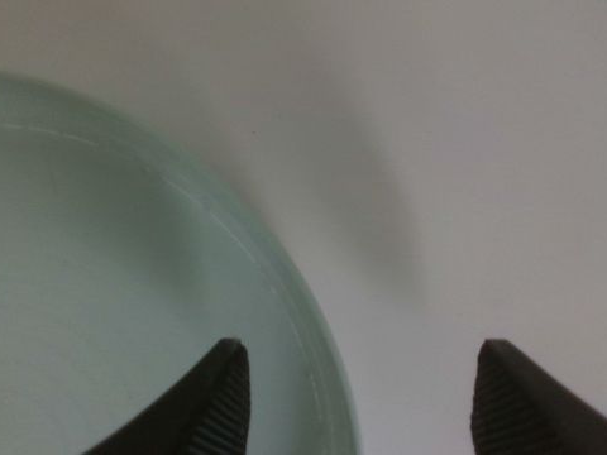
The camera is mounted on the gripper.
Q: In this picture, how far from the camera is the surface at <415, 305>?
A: 14.2 cm.
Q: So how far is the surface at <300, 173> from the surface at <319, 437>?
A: 7.0 cm.
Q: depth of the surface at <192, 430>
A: 8.5 cm.
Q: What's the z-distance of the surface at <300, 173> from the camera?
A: 14.3 cm.
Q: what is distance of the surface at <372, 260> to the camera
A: 14.3 cm.
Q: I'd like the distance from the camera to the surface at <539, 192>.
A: 13.7 cm.
